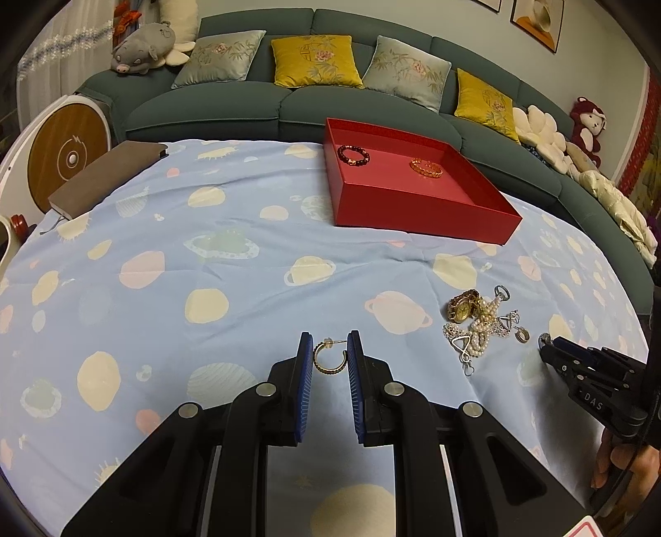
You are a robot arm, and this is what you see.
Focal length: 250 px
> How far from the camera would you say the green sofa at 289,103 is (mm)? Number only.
749
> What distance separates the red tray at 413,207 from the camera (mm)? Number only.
238
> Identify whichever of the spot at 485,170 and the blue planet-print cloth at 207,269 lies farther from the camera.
spot at 485,170
